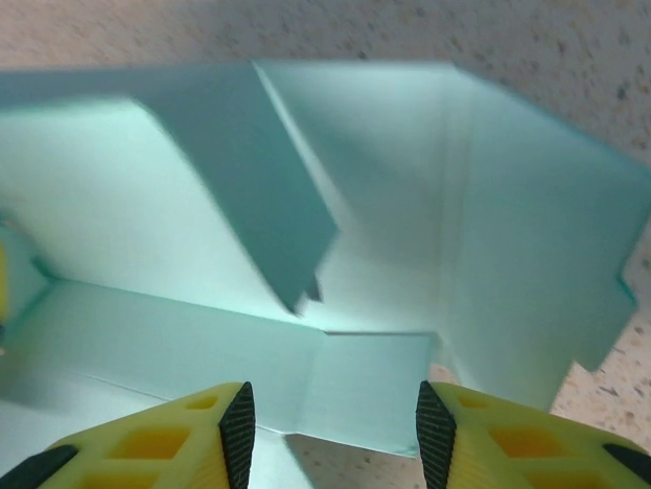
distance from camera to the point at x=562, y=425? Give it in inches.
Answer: about 2.7 in
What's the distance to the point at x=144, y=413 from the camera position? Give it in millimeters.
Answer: about 74 mm
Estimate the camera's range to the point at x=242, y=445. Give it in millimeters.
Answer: about 85 mm
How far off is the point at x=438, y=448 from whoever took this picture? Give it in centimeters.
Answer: about 7.7 cm
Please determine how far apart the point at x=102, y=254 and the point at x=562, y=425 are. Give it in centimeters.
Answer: about 17.0 cm
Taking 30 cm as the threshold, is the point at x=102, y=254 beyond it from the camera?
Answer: nope
